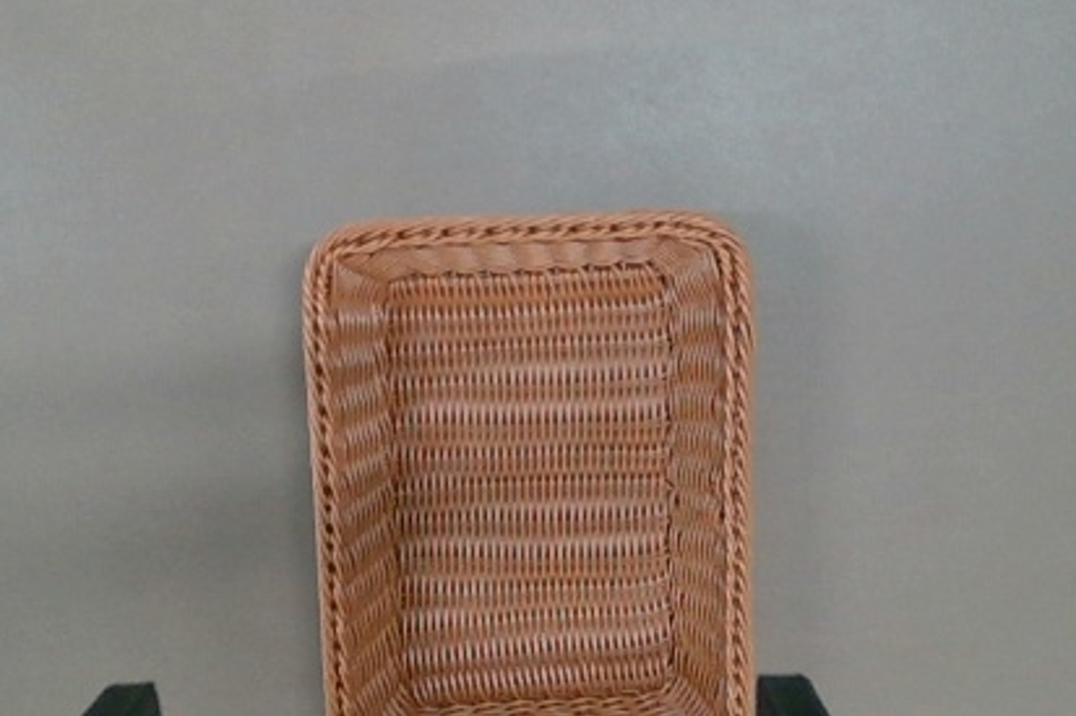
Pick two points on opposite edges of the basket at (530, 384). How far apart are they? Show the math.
Physical size ≈ 24.1 cm
Edges: (319, 513), (749, 504)
Size in pixels = √((749 − 319)² + (513 − 504)²) = 430 px
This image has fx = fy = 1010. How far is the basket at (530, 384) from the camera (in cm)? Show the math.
Distance from the camera = focal length × physical size / size in pixels = 1010 × 24.1 / 430 = 56.6 cm
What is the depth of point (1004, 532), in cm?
61.8
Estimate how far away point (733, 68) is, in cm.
58.6
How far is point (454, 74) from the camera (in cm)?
59.1
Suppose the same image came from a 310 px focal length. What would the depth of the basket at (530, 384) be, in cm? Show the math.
Distance from the camera = focal length × physical size / size in pixels = 310 × 24.1 / 430 = 17.4 cm
